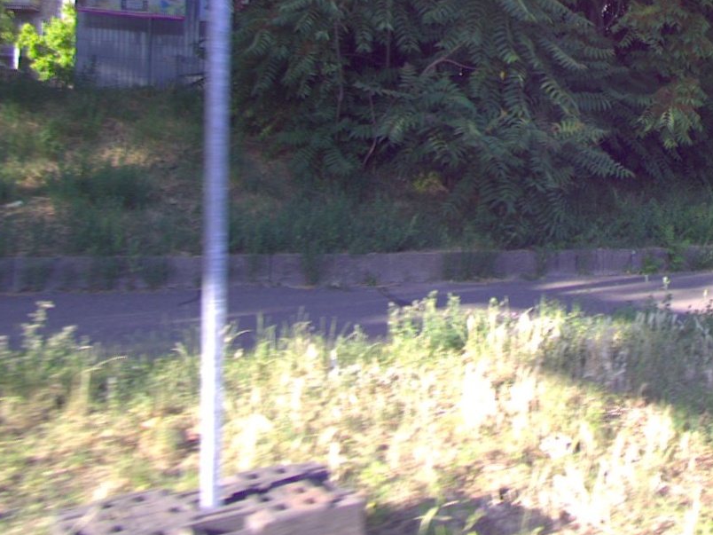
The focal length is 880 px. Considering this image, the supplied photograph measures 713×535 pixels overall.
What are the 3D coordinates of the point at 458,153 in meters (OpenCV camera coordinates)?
(1.15, -1.23, 9.82)

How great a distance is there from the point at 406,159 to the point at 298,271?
1.98 meters

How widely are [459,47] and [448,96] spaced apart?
86 cm

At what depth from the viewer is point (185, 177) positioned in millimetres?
11480

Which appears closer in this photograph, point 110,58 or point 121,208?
point 121,208

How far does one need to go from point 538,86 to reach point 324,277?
3507 millimetres

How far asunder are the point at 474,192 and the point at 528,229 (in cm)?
83

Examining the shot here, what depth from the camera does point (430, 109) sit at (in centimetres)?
1012

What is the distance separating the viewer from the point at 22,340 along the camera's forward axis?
21.8 ft

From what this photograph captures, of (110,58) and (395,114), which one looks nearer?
(395,114)

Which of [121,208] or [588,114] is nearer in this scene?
[121,208]

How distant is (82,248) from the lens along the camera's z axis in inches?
357

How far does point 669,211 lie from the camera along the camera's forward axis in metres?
11.4

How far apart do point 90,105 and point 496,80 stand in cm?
537

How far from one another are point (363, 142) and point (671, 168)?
487 cm

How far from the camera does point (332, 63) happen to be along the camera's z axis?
11761mm

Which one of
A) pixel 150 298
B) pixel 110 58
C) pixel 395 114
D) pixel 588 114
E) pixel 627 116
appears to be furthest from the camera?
pixel 110 58

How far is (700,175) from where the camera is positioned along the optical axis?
45.5 feet

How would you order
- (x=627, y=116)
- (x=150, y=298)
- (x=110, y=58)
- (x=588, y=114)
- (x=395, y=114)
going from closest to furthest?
1. (x=150, y=298)
2. (x=395, y=114)
3. (x=588, y=114)
4. (x=627, y=116)
5. (x=110, y=58)

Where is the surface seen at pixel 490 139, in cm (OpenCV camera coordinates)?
(148, -135, 958)

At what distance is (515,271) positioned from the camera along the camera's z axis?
10176 mm

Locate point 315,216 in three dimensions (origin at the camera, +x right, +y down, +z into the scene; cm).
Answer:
(-41, -53, 945)

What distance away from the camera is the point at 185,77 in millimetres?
15300
